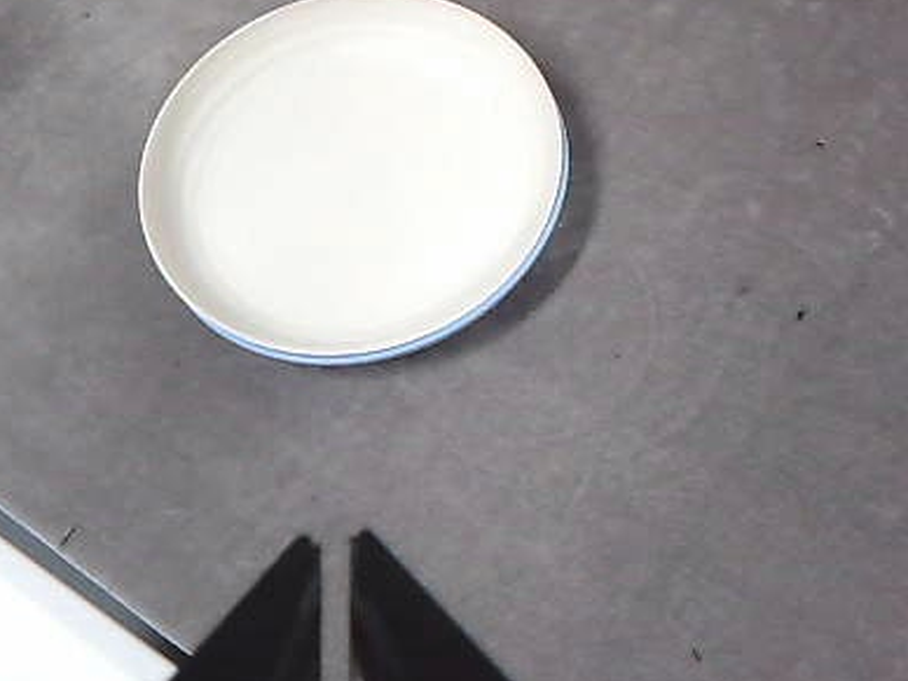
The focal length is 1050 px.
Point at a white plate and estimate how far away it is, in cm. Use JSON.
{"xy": [354, 162], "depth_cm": 51.9}
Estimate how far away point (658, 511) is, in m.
0.414
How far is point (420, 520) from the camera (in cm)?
43.5
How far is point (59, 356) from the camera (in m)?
0.519
